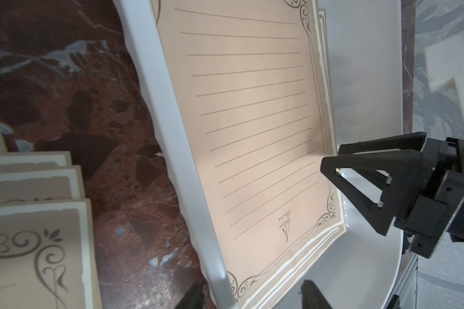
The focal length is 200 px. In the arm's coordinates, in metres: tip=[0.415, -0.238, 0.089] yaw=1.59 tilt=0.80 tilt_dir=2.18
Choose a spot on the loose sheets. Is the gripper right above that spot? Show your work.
Loose sheets: at (21, 278)
Spot straight below the gripper: (188, 244)
Gap right in the picture ≈ -0.083 m
Gap up in the picture ≈ 0.006 m (measured parallel to the ground, though from here the point appears below the landing spot)
Picture right, in the arm's axes = (cos(yaw), sin(yaw)) = (cos(1.59), sin(1.59)) = (-0.019, 1.000)
Picture up, in the arm's axes = (-sin(yaw), cos(yaw)) = (-1.000, -0.019)
Move = gap right * picture right + gap up * picture up = -0.083 * (-0.019, 1.000) + 0.006 * (-1.000, -0.019) = (-0.004, -0.083) m
New position = tip + move = (0.415, -0.238) + (-0.004, -0.083) = (0.411, -0.321) m
Length of the move = sqrt((-0.004)^2 + (-0.083)^2) = 0.083 m
Lined up (within 0.02 m)? 0.083 >= 0.02, so no
